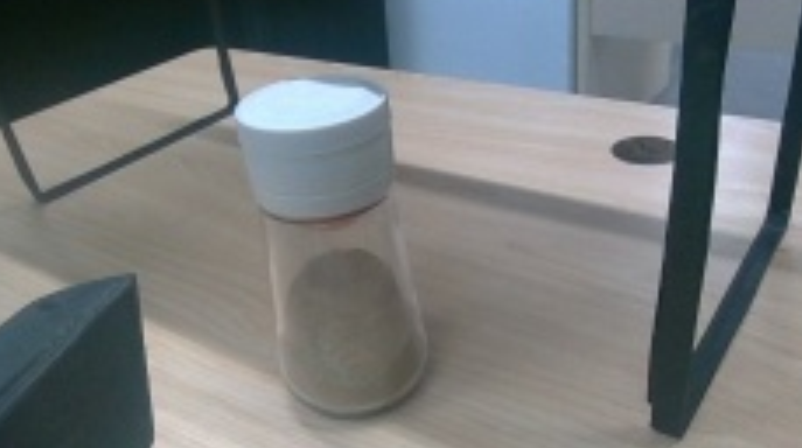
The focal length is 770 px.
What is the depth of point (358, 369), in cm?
37.7
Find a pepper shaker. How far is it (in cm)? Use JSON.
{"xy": [341, 271], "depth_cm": 34.7}
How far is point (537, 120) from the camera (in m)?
0.76
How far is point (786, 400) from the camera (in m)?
0.38
